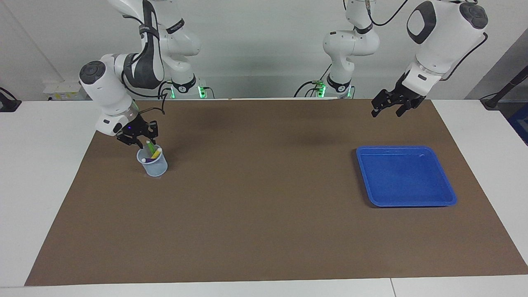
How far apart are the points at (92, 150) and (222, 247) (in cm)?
69.1
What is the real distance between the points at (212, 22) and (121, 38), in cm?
59.6
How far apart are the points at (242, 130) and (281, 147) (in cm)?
19.6
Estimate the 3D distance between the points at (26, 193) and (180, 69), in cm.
77.5
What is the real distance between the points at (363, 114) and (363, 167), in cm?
31.3
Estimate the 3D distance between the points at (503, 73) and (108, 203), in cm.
319.4
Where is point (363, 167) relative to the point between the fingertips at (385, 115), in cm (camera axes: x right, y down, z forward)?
0.0, 18.4, 17.8
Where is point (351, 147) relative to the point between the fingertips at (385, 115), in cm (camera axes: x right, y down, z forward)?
-2.2, 10.5, 25.7
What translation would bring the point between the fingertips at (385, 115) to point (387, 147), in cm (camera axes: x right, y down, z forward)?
12.0, 10.6, 22.9
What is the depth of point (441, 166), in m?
1.020
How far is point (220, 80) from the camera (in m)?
1.917
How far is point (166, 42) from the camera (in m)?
1.085
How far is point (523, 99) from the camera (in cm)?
243.6
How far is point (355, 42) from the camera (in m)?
1.113
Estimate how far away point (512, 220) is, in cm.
92.2
